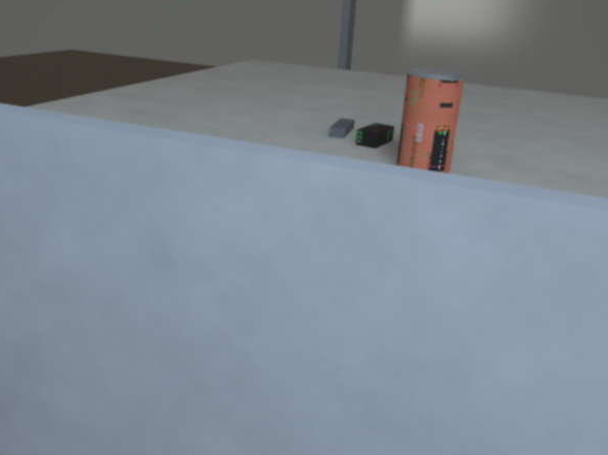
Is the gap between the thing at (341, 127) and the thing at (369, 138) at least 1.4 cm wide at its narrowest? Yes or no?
yes

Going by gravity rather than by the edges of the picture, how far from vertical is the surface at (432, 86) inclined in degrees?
0°

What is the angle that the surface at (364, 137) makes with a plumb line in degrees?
1°

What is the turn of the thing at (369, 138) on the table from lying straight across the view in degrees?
59°

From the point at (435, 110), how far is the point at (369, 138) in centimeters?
15.9 cm

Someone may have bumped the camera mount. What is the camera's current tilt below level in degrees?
23°

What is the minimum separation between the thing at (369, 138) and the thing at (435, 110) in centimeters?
7.2 cm

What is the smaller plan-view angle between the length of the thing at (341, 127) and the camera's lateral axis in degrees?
74°

